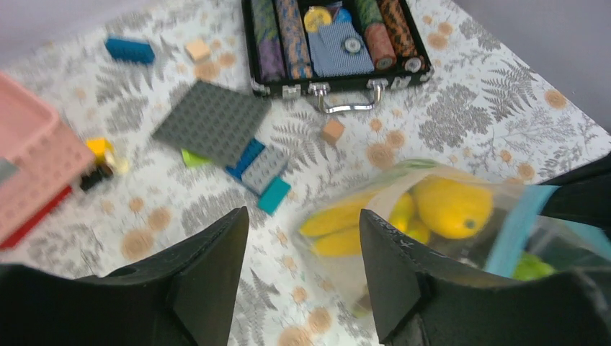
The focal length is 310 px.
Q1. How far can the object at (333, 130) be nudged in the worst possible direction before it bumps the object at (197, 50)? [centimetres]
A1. About 23cm

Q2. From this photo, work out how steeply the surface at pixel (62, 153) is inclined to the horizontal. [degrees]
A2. About 88°

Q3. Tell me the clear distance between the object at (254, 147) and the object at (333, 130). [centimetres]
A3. About 9cm

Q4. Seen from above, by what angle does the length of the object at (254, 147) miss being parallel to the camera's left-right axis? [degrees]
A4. About 58°

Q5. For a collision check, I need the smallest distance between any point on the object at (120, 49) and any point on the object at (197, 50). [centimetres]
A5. About 5cm

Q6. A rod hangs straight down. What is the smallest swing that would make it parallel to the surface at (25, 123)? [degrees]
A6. About 76°

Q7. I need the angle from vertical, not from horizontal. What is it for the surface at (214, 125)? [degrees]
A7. About 78°

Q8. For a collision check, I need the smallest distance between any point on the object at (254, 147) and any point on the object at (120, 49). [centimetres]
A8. About 22cm

